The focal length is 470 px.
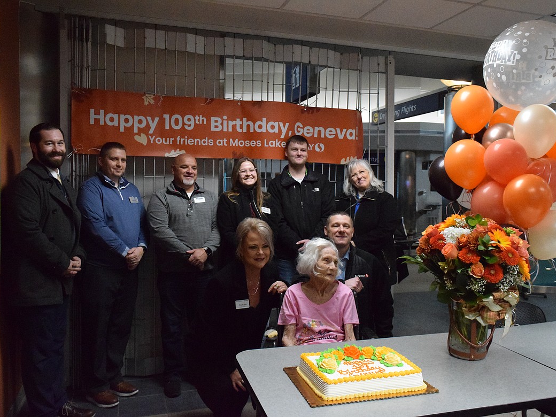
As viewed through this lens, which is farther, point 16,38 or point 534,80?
point 16,38

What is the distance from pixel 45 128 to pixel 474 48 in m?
3.84

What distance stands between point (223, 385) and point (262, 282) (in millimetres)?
592

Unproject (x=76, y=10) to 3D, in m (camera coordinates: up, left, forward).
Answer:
(1.46, 1.48, 3.51)

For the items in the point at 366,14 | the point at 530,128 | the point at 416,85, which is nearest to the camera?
the point at 530,128

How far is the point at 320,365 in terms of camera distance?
5.65 ft

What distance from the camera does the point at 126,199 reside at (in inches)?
132

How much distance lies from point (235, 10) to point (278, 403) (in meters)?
2.93

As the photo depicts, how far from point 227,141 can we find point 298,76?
88cm

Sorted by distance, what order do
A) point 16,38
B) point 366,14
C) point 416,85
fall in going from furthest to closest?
point 416,85 → point 366,14 → point 16,38

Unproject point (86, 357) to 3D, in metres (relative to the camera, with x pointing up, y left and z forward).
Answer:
(-1.01, 1.30, 3.23)

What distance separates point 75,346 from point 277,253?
5.36 ft

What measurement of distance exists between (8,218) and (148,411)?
59.2 inches

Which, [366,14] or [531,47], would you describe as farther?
[366,14]

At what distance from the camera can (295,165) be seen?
12.3 feet

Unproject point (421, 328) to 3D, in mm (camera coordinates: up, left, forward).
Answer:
(-1285, -1532, 4995)

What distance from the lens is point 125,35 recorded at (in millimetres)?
3680

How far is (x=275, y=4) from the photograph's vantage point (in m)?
3.43

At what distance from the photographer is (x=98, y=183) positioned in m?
3.26

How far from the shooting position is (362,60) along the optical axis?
4.35m

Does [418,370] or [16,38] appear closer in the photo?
[418,370]

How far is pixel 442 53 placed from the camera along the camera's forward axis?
461cm

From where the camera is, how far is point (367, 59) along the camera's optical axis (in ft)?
14.3
